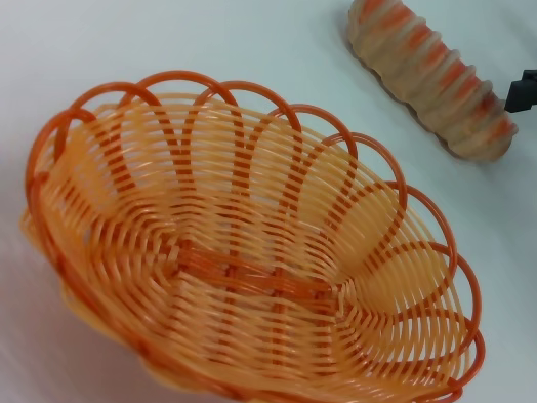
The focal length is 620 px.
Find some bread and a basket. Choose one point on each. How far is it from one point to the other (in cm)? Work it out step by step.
Bread: pixel (430, 73), depth ≈ 38.3 cm
Basket: pixel (124, 182), depth ≈ 22.4 cm
Difference in the image plane ≈ 15.3 cm
Depth difference = 38.3 - 22.4 = 15.9 cm
Straight-line distance = √(difference in the image plane² + depth difference²) = √(15.3² + 15.9²) = 22.1 cm
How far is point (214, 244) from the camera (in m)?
0.240
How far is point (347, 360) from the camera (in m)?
0.233
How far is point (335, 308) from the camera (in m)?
0.251
